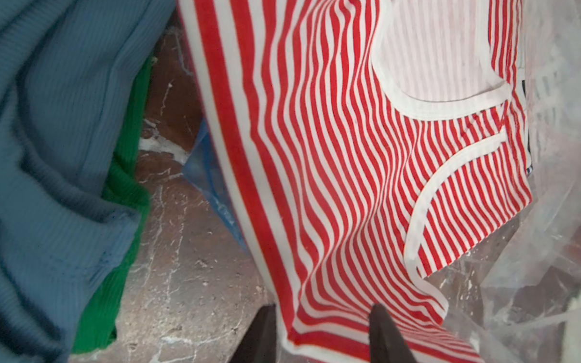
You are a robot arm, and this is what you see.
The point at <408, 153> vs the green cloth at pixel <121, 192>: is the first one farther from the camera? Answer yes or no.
yes
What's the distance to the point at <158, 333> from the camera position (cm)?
18.6
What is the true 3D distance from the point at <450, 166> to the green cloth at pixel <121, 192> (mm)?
211
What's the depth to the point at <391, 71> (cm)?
19.6
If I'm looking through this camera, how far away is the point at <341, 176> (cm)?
16.4
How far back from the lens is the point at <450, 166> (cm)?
23.4
